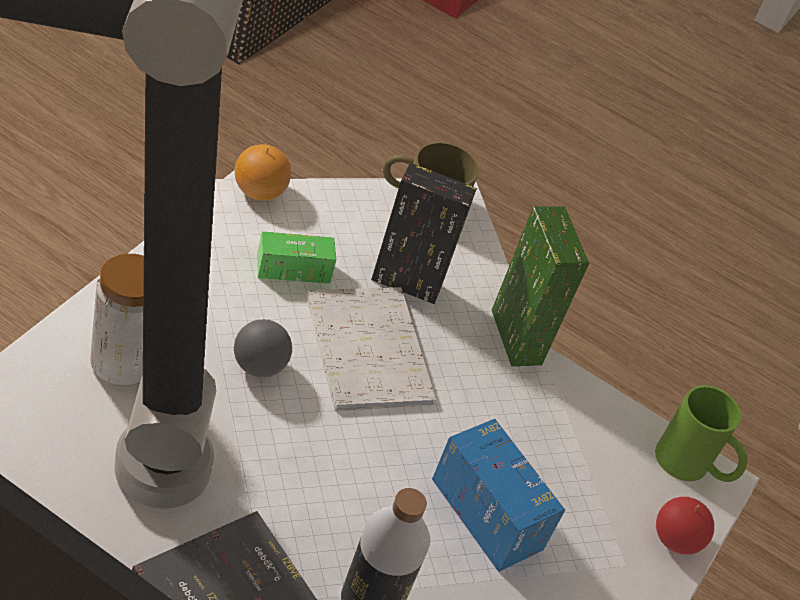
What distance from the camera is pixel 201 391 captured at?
1344mm

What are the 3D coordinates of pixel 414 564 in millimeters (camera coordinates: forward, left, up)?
(1286, -14, -250)

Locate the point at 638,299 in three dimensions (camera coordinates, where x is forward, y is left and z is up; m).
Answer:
(3.151, -0.552, 0.001)

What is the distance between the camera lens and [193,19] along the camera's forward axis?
0.980 metres

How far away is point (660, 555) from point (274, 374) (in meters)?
0.478

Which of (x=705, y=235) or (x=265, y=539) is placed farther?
(x=705, y=235)

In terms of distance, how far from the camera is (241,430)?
150.7cm

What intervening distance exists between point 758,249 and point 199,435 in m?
2.311

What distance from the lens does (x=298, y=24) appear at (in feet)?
11.725

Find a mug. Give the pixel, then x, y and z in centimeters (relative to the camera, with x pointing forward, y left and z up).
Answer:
[698,442], at (154.9, -34.0, -16.2)

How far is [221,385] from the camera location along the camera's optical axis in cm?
154.4

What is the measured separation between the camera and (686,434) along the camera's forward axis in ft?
5.096

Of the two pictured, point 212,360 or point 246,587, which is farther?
point 212,360

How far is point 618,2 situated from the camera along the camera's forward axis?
13.089 feet

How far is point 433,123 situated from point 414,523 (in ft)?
7.392

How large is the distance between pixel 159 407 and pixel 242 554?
0.168m

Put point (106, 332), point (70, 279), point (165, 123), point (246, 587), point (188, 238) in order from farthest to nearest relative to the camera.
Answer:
point (70, 279) > point (106, 332) > point (246, 587) > point (188, 238) > point (165, 123)

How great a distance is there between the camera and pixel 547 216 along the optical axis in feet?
5.182
